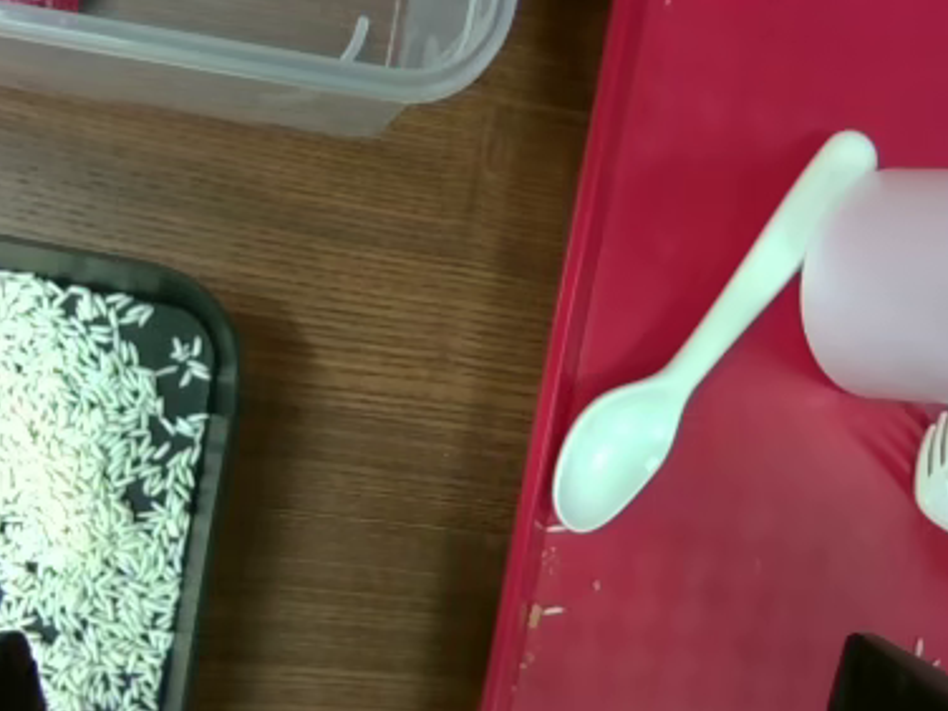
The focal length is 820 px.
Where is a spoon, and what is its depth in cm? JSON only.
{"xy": [618, 442], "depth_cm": 26.0}
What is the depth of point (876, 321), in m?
0.24
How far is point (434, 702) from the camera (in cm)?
26.8
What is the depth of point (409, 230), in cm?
25.1
